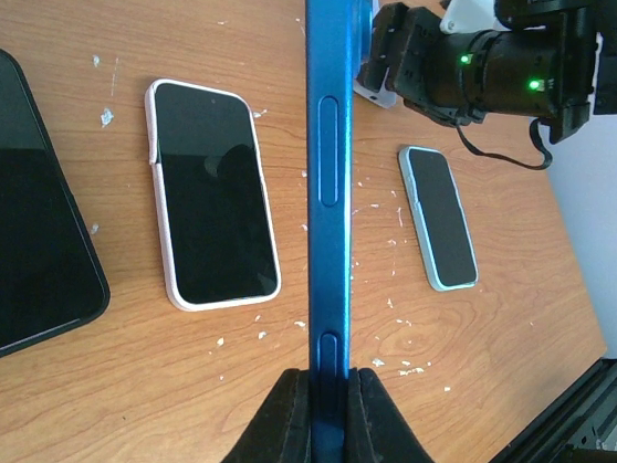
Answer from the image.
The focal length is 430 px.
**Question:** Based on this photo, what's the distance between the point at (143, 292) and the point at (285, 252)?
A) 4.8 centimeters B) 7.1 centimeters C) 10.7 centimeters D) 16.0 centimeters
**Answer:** C) 10.7 centimeters

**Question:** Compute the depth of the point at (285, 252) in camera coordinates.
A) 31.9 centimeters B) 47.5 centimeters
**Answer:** A) 31.9 centimeters

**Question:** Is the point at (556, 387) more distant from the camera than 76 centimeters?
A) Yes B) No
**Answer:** B) No

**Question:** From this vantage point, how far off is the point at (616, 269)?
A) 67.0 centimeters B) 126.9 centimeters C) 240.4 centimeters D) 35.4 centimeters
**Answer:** A) 67.0 centimeters

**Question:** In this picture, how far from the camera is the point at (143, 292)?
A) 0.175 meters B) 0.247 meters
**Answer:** B) 0.247 meters

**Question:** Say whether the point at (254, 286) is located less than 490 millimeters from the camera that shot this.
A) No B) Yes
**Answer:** B) Yes

